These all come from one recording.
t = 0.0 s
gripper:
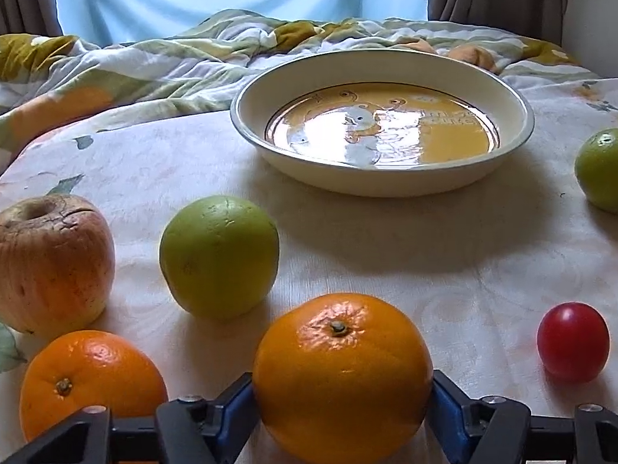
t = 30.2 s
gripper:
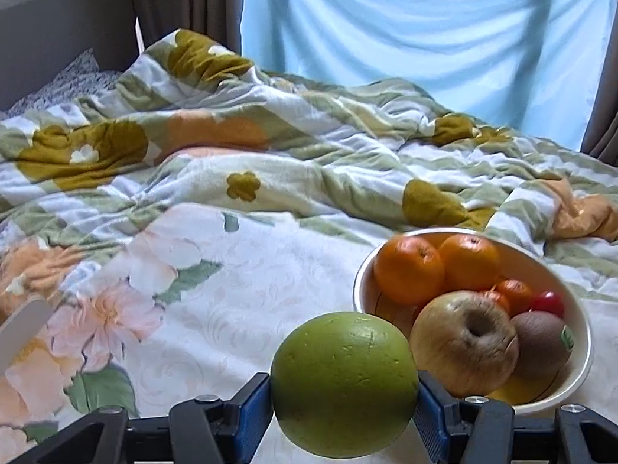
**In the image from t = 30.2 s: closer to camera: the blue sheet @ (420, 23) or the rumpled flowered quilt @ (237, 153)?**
the rumpled flowered quilt

